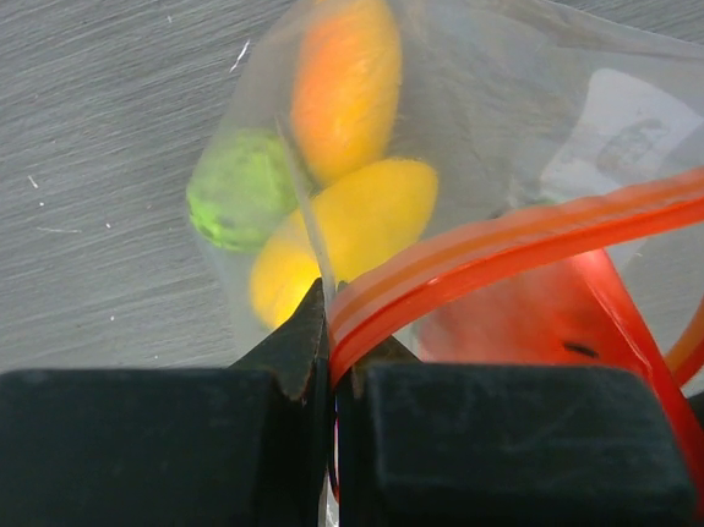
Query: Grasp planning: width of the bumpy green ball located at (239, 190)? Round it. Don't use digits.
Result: Eight centimetres
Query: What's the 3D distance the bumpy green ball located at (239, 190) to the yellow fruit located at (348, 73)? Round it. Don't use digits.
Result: Eleven centimetres
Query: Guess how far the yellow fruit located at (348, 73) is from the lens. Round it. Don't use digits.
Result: Thirty-two centimetres
